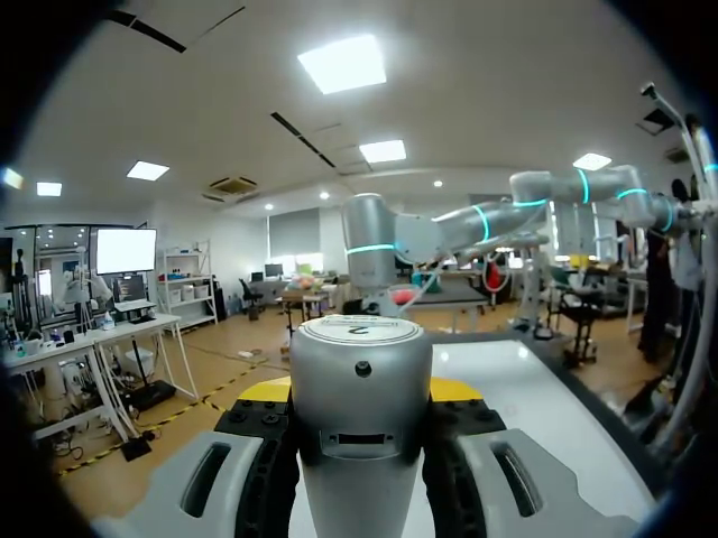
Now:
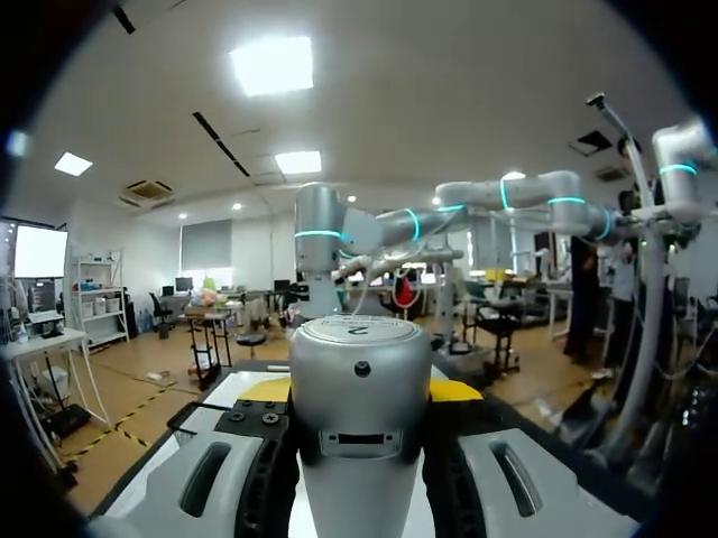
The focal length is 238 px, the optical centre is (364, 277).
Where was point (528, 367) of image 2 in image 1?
[604, 358]
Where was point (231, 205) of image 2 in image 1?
[318, 195]
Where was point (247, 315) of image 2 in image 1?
[340, 298]
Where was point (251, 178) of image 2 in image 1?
[337, 169]
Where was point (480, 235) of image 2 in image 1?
[565, 218]
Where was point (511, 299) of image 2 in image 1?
[592, 287]
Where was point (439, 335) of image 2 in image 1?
[525, 320]
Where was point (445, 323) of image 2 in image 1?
[531, 308]
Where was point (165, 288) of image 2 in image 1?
[254, 274]
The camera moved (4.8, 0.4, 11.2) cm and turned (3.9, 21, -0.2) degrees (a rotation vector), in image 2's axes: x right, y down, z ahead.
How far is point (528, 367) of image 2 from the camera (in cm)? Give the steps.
Same point in image 1: (604, 358)
Lens distortion: too large to triangulate
Depth by eye: about 195.2 cm
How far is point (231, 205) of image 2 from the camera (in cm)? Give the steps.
Same point in image 1: (318, 195)
Lens distortion: too large to triangulate
Depth by eye: about 408.2 cm
